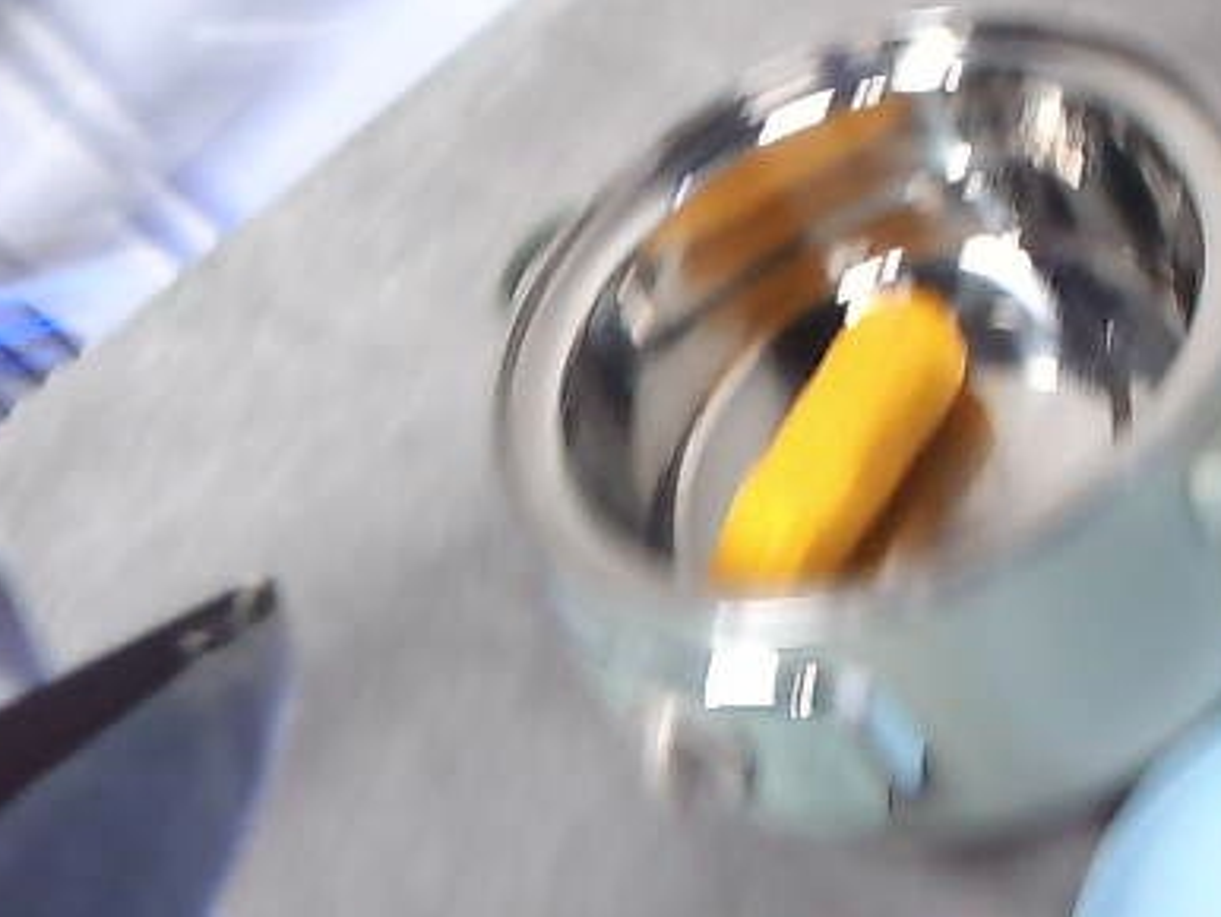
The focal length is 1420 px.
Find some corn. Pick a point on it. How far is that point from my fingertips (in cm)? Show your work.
Where the fingertips would meet: at (783, 614), depth ≈ 13.4 cm
Corn: at (839, 434), depth ≈ 45.1 cm
Ahead = object depth - fingertip depth = 45.1 - 13.4 = 31.7 cm
Right of the fingertips ≈ 1.8 cm
Down from the fingertips ≈ 0.4 cm
Total distance = √(ahead² + right² + down²) = √(31.7² + 1.8² + 0.4²) = 31.8 cm
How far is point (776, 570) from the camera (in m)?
0.435
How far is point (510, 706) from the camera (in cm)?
53.1
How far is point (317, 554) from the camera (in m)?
0.625
